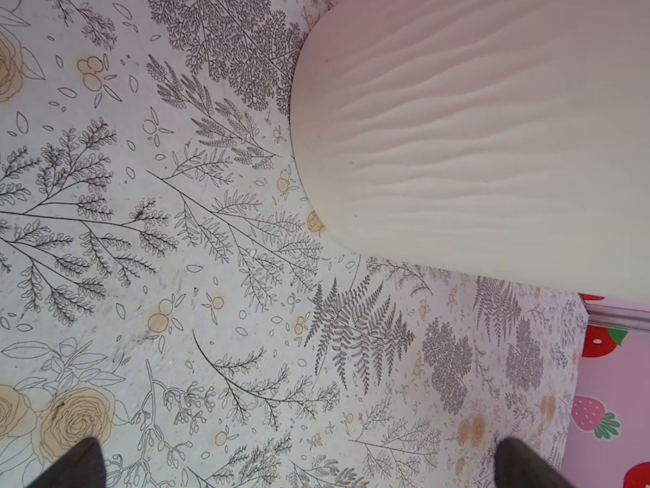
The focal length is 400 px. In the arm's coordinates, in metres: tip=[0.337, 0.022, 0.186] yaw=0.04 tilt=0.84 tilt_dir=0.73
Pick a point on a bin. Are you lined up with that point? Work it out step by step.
Bin: at (553, 102)
Where the gripper would land if lowered vertically: (95, 334)
Gap right in the picture ≈ 0.128 m
Gap up in the picture ≈ 0.103 m
Picture right, in the arm's axes = (cos(yaw), sin(yaw)) = (cos(0.04), sin(0.04)) = (0.999, 0.040)
Picture up, in the arm's axes = (-sin(yaw), cos(yaw)) = (-0.040, 0.999)
Move = gap right * picture right + gap up * picture up = 0.128 * (0.999, 0.040) + 0.103 * (-0.040, 0.999) = (0.124, 0.108) m
New position = tip + move = (0.337, 0.022) + (0.124, 0.108) = (0.461, 0.130) m
Length of the move = sqrt(0.124^2 + 0.108^2) = 0.164 m
Lined up (within 0.02 m)? 0.164 >= 0.02, so no
